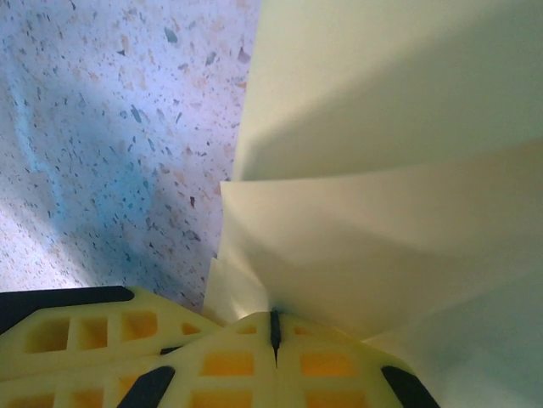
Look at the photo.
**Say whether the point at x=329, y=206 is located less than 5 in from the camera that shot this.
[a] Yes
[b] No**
a

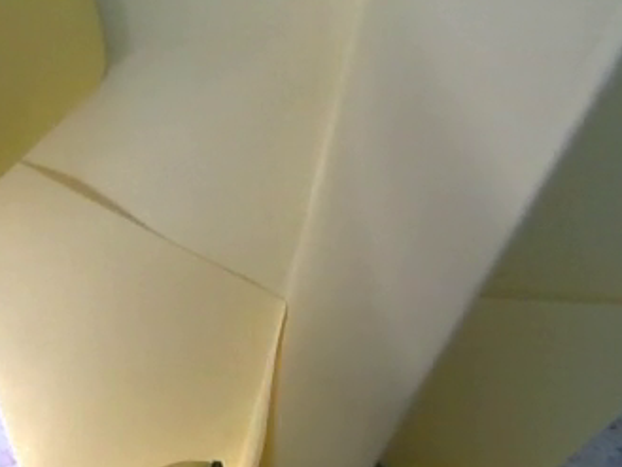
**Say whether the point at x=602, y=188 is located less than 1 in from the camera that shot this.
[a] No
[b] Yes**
a

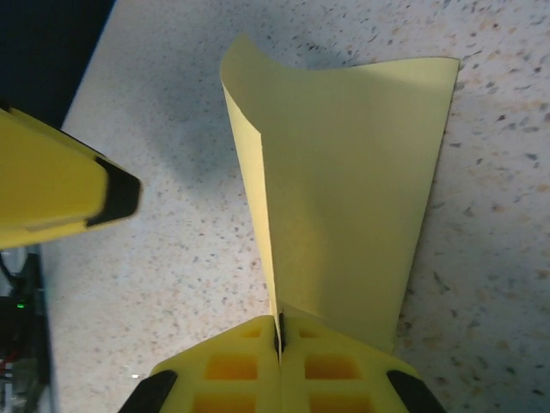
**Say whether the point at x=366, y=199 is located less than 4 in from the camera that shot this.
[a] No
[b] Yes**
a

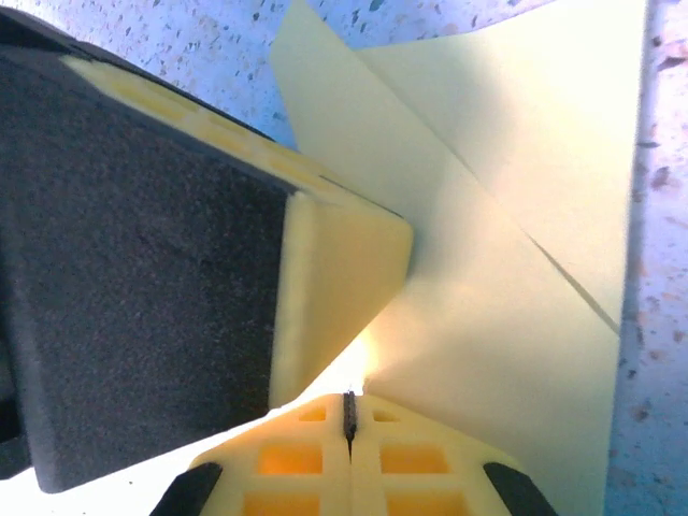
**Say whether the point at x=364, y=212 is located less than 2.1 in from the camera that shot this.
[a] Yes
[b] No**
b

